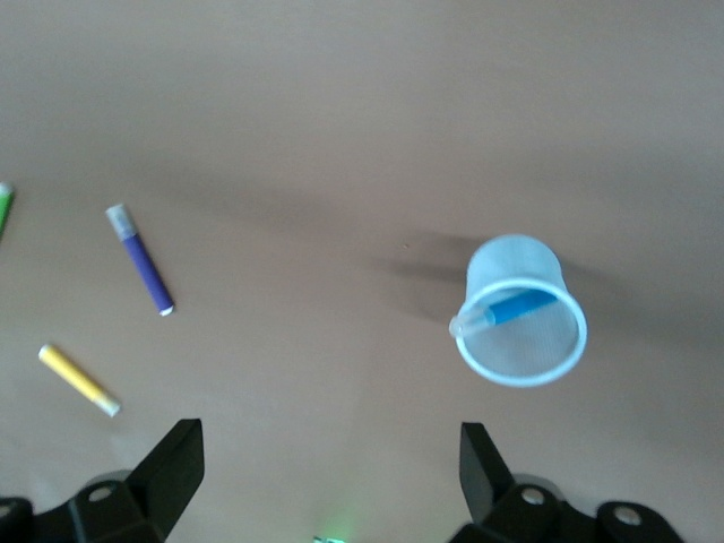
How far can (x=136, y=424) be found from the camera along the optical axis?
631mm

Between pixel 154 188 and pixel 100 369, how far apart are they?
0.30 meters

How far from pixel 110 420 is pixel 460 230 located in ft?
1.92

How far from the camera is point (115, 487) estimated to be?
10.8 centimetres

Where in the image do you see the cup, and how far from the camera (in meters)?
[515,270], 0.310 meters

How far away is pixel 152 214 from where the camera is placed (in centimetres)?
45.9

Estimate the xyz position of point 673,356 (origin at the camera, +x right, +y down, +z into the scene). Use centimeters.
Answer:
(28.0, 7.6, 39.2)

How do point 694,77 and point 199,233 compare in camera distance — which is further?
point 199,233

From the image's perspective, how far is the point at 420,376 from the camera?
1.540 feet

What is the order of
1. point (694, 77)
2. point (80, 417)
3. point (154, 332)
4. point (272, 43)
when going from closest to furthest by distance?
point (694, 77)
point (272, 43)
point (154, 332)
point (80, 417)

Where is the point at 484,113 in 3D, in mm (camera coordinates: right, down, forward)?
(94, -125, 341)

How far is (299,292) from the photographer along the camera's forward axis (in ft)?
1.50

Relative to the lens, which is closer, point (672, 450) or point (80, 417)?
point (672, 450)

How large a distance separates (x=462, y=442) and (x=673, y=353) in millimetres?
350

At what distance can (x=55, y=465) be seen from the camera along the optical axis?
736mm

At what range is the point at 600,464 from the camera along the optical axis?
46.5 centimetres

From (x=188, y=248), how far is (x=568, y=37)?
0.40 m

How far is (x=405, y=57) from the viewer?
0.34 meters
